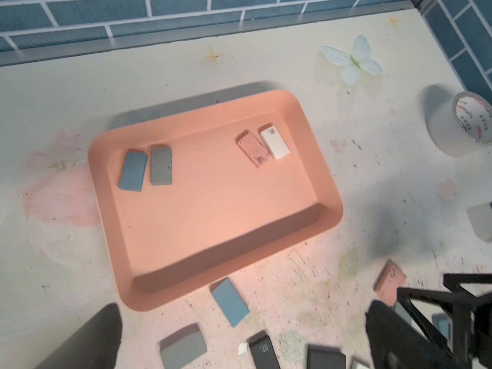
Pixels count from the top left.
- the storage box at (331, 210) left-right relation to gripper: right
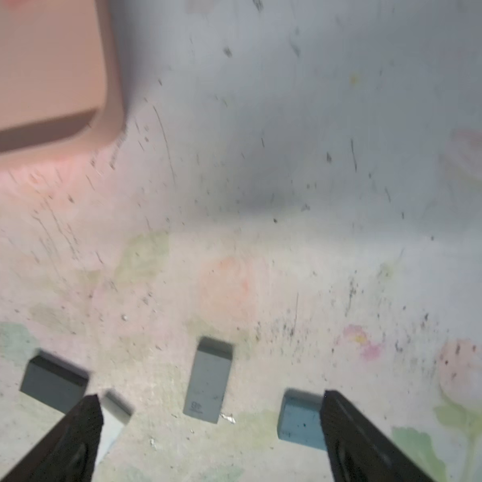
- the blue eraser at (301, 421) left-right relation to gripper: right
